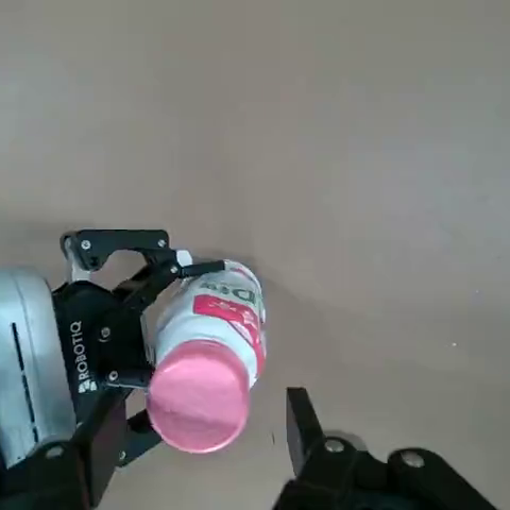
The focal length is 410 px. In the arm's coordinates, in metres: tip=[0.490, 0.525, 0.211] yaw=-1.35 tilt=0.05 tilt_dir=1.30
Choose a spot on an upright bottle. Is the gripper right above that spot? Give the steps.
Upright bottle: at (209, 340)
Where the gripper would land: (208, 400)
Error right in the picture ≈ -0.001 m
Error up in the picture ≈ 0.018 m
Picture right, in the arm's axes = (cos(yaw), sin(yaw)) = (cos(-1.35), sin(-1.35)) = (0.219, -0.976)
Picture up, in the arm's axes = (-sin(yaw), cos(yaw)) = (0.976, 0.219)
Move = error right × picture right + error up × picture up = -0.001 × (0.219, -0.976) + 0.018 × (0.976, 0.219) = (0.017, 0.005) m
Goal = tip + move = (0.490, 0.525) + (0.017, 0.005) = (0.507, 0.530) m
Length of the move = √(0.017² + 0.005²) = 0.018 m
Lined up (within 0.02 m)? 0.018 < 0.02, so yes
